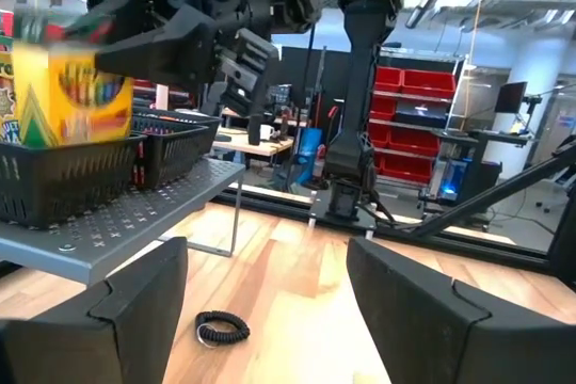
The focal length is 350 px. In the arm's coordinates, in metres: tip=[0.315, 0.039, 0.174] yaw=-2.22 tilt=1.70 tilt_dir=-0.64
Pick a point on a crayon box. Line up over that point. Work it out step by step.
Crayon box: pixel (69, 91)
Spot straight below the gripper: below the picture
Offset right in the picture ≈ -0.120 m
Offset up in the picture ≈ 0.116 m
Picture right, in the arm's axes = (cos(yaw), sin(yaw)) = (cos(-2.22), sin(-2.22)) = (-0.605, -0.797)
Picture up, in the arm's axes = (-sin(yaw), cos(yaw)) = (0.797, -0.605)
Move = offset right * picture right + offset up * picture up = -0.120 * (-0.605, -0.797) + 0.116 * (0.797, -0.605) = (0.165, 0.025) m
New position = tip + move = (0.315, 0.039) + (0.165, 0.025) = (0.480, 0.064) m
Distance to move = sqrt(0.165^2 + 0.025^2) = 0.167 m
Lined up already (within 0.02 m)? 0.167 >= 0.02, so no
